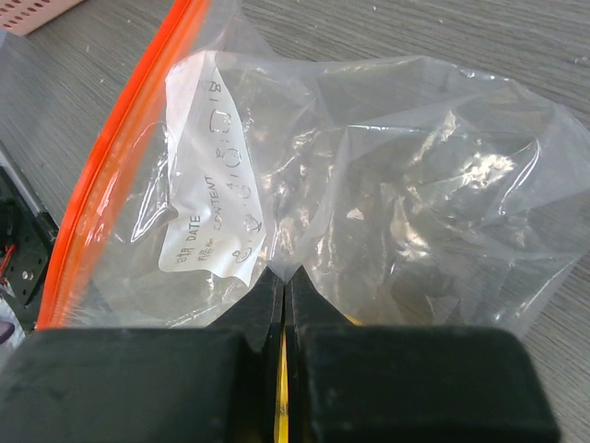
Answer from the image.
Compare the depth of the spot at pixel [54, 208] and the spot at pixel [92, 388]. Which is farther?
the spot at pixel [54, 208]
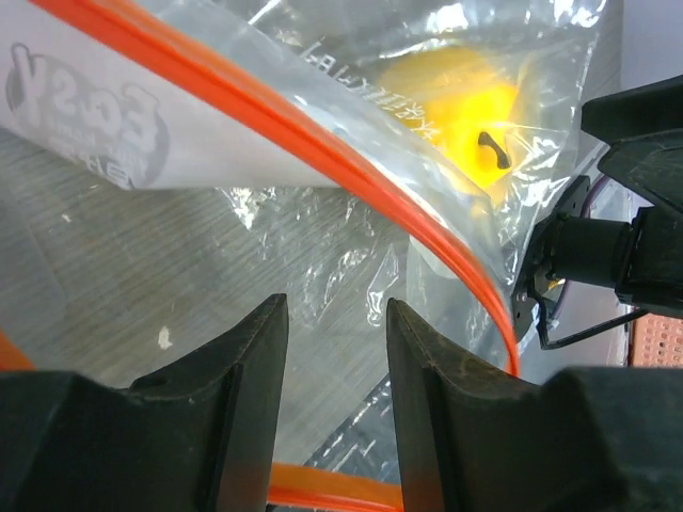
Compare the depth of the spot at pixel [428, 449] and the spot at pixel [359, 416]. Which is farther?
the spot at pixel [359, 416]
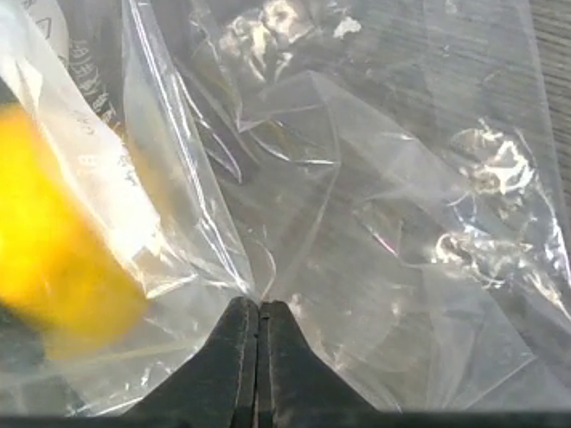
Compare the depth of the spot at pixel [194, 50] and the spot at pixel [515, 395]. Which is farther?
the spot at pixel [194, 50]
